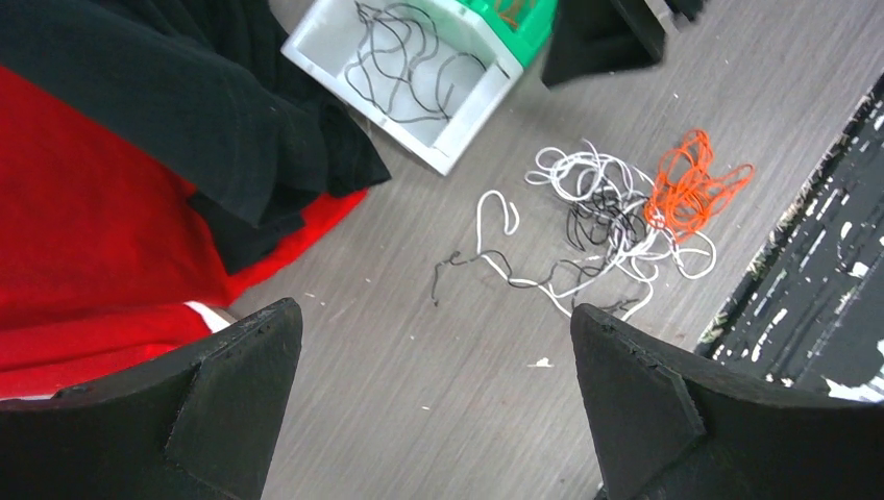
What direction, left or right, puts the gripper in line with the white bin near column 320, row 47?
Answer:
Left, I think.
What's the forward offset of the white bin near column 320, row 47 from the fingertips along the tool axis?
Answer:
Estimated 0.332 metres.
